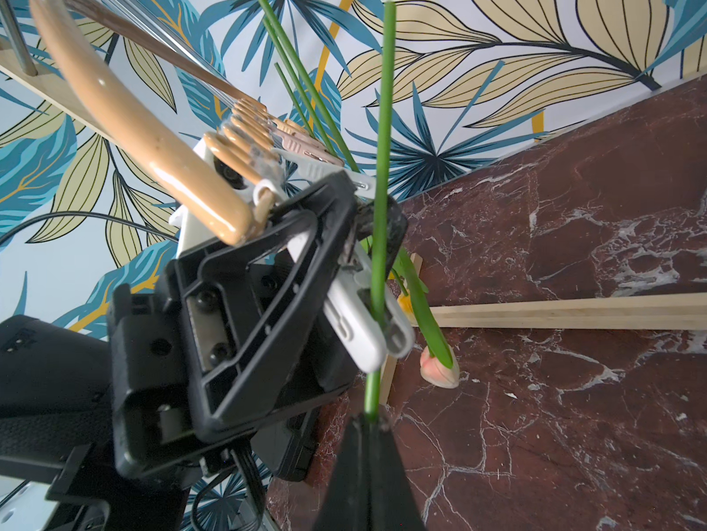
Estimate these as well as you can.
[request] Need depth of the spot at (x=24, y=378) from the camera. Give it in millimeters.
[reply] 135 millimeters.
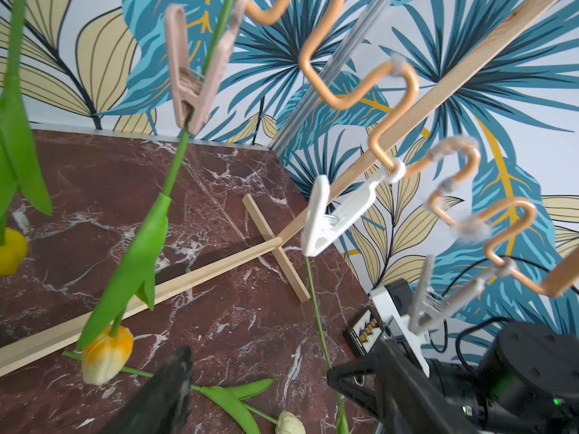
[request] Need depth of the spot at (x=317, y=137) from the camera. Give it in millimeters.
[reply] 817 millimeters.
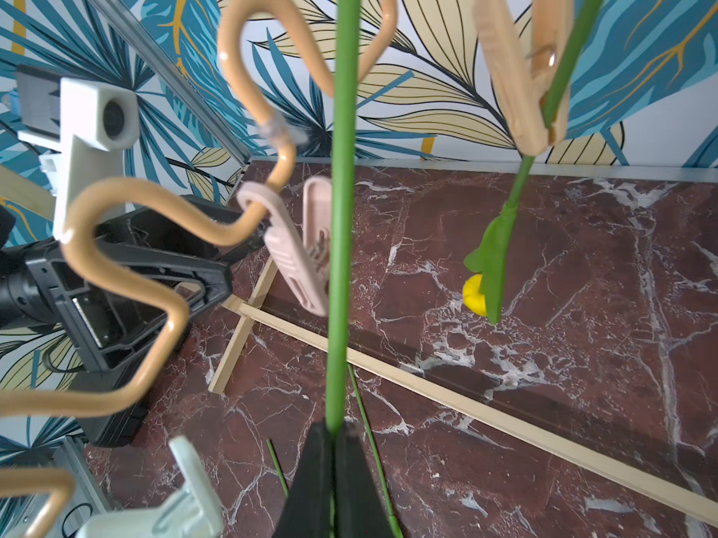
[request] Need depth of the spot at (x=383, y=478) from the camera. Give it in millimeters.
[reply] 365 millimeters.
